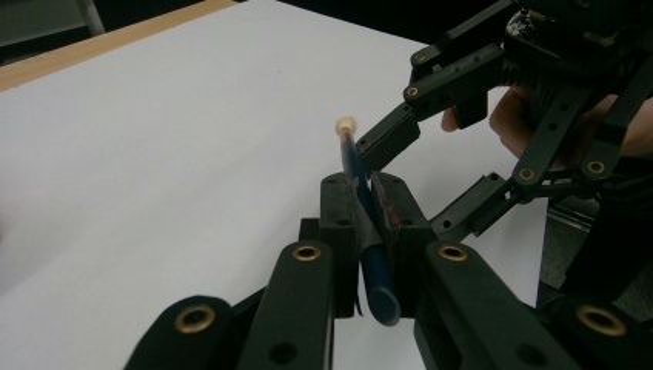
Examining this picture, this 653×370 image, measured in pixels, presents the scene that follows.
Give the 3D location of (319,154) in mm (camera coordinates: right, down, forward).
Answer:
(-5, -27, 300)

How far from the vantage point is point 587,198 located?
0.134 m

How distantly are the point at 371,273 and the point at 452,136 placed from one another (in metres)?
0.297

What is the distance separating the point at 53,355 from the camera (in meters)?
0.169

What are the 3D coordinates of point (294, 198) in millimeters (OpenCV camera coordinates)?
(-24, 10, 260)

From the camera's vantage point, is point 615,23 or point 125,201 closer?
point 615,23

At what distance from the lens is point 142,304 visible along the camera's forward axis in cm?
19.2

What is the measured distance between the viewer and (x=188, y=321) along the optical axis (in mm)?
57

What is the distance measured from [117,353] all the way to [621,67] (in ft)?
0.871

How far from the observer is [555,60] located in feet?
0.456

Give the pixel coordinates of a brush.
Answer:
[379,285]

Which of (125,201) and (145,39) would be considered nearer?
(125,201)

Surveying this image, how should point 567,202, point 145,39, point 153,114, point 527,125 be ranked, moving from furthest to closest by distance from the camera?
point 567,202, point 145,39, point 153,114, point 527,125

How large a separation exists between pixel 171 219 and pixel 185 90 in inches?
7.08

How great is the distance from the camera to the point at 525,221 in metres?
0.266

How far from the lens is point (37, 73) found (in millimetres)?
391

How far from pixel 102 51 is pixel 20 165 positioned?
244 mm

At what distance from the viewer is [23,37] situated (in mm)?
1319
